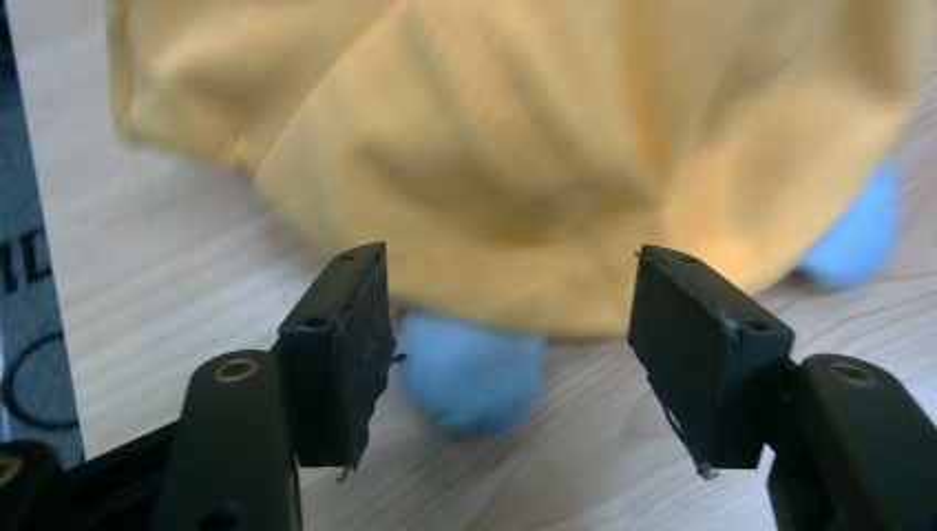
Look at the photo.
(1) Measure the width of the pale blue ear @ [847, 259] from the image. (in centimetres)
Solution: 1.8 cm
